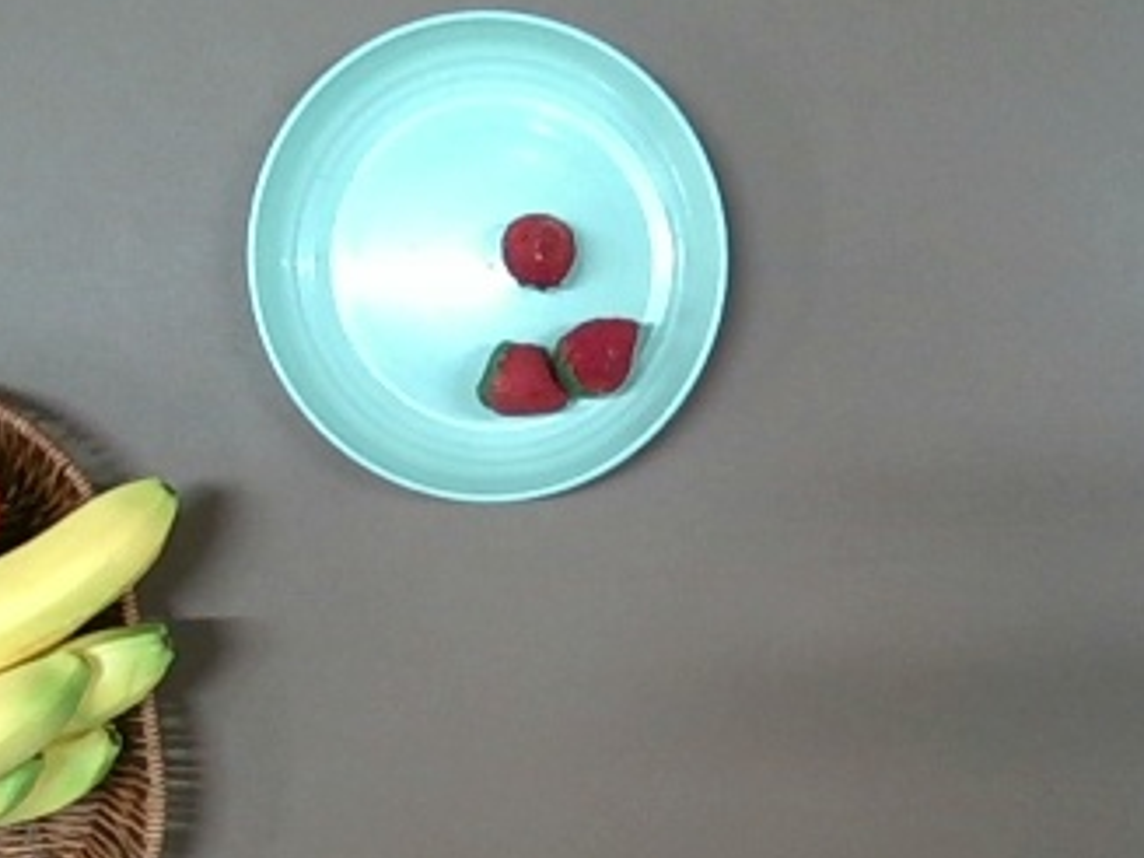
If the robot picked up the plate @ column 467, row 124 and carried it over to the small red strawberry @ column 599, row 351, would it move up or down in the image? down
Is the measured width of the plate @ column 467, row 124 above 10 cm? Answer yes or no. yes
